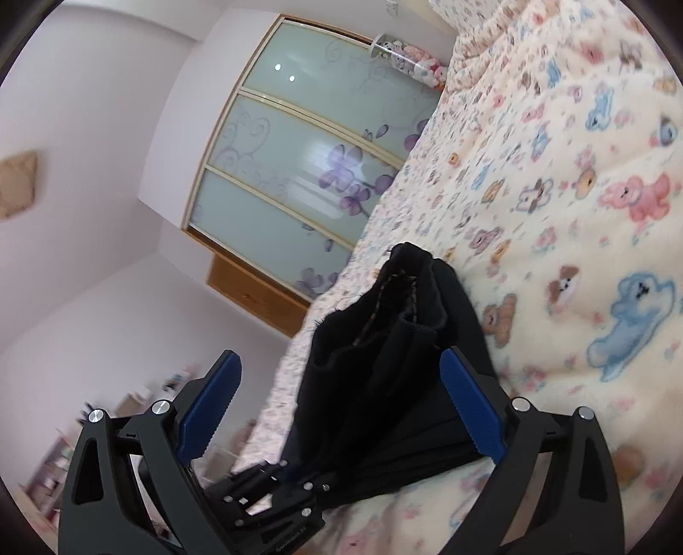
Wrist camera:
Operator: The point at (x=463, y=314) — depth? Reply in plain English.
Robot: The camera is separated from the point at (x=463, y=314) by 16.9 cm.
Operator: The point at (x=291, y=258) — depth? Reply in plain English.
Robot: The camera is separated from the point at (x=291, y=258) by 254.6 cm.
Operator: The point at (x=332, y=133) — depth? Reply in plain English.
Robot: The camera is separated from the point at (x=332, y=133) by 200.5 cm.
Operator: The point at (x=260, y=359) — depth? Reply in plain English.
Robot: The camera is separated from the point at (x=260, y=359) by 311.7 cm.
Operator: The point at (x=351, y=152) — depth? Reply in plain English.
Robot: The camera is separated from the point at (x=351, y=152) by 204.6 cm.
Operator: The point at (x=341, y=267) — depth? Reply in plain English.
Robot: The camera is separated from the point at (x=341, y=267) by 249.1 cm.
